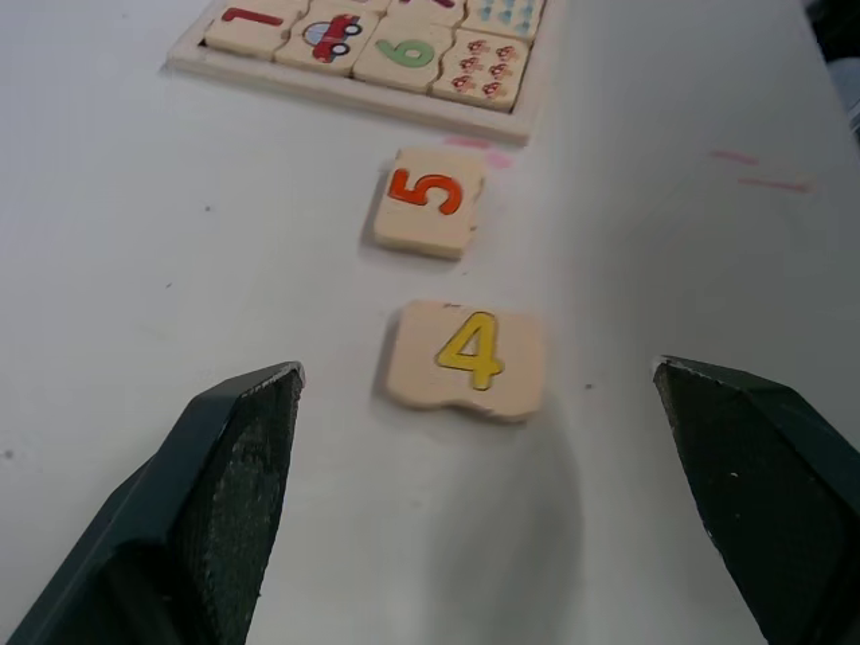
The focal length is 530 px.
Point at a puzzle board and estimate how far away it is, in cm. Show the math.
Position in the image: (378, 40)
Edges: (199, 72), (550, 72)
Span in the image = 550 - 199 = 351 px
Actual span ≈ 12.1 cm
Depth = focal length * actual span / span in the image = 530 * 12.1 / 351 = 18.3 cm
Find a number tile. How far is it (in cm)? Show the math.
Position in the image: (464, 356)
Edges: (393, 350), (545, 371)
Span in the image = sqrt((545 - 393)^2 + (371 - 350)^2) = 153 px
Actual span ≈ 3.6 cm
Depth = focal length * actual span / span in the image = 530 * 3.6 / 153 = 12.5 cm
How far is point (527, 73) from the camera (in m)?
0.185
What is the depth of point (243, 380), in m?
0.087
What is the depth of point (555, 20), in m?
0.204
